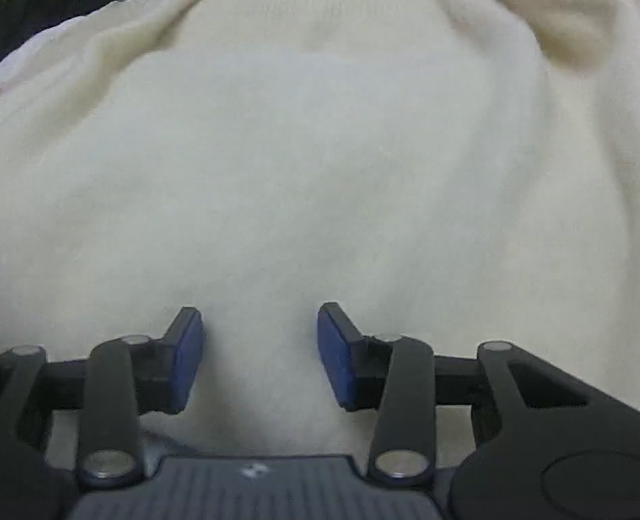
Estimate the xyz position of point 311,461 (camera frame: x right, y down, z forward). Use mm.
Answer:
(0, 26, 62)

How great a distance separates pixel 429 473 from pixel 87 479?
0.142 feet

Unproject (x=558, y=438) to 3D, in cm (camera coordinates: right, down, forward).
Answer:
(3.4, 2.6, 6.3)

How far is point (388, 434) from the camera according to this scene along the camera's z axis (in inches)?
2.73

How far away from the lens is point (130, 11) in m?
0.52

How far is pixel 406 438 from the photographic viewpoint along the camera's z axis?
0.07 metres

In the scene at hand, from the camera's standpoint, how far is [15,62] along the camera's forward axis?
49.2 centimetres

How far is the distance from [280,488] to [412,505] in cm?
1.6

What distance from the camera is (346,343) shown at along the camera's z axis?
0.11m

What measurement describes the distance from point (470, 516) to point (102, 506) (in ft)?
0.14

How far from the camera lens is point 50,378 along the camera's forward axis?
81mm

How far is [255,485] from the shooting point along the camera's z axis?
0.06 metres

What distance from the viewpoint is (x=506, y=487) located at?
0.06 meters

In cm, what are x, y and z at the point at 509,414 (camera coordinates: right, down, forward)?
(2.9, 2.4, 7.1)

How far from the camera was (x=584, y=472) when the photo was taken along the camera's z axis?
0.06 m
